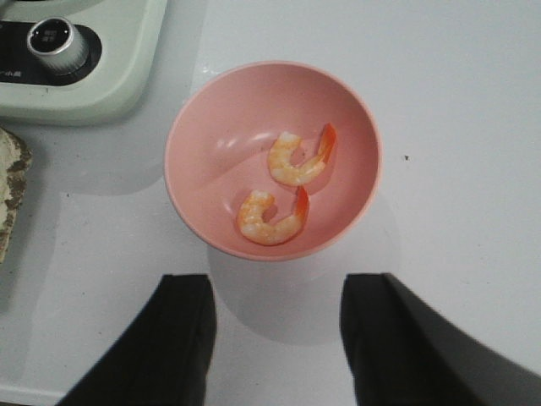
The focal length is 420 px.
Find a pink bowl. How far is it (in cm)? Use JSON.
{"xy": [224, 131], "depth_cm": 29.9}
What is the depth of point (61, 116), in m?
0.29
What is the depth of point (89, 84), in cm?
28.4
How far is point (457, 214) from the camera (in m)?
0.30
